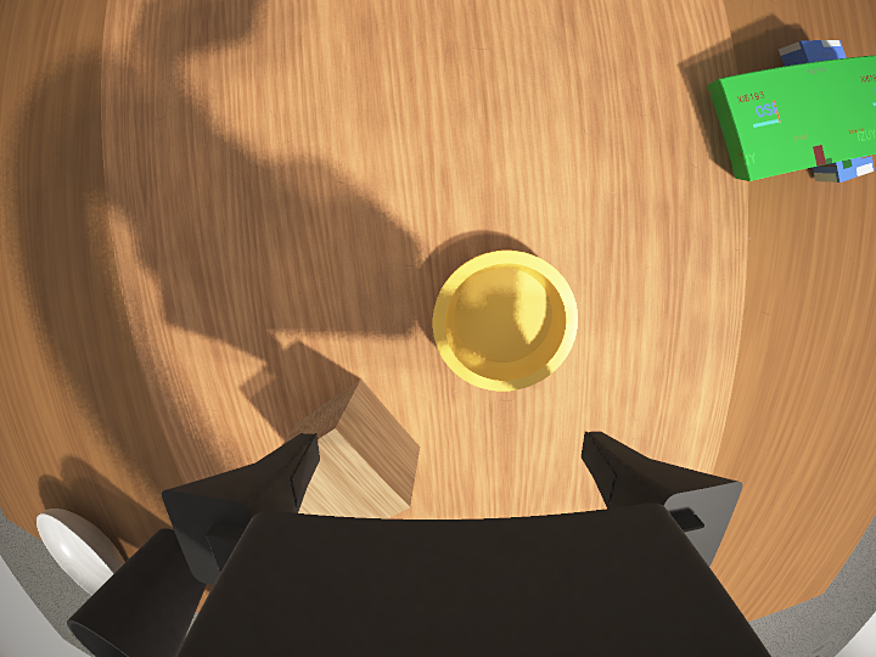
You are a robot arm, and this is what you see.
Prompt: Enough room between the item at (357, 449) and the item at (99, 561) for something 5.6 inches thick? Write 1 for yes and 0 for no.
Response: 1

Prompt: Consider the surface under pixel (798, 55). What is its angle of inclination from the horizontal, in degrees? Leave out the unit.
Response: 89

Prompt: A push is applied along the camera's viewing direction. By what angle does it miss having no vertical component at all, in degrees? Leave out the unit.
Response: 72

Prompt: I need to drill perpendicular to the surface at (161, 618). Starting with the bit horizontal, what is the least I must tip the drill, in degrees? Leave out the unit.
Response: 6

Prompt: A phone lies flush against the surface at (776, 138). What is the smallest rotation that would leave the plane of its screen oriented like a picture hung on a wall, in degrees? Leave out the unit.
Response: 72

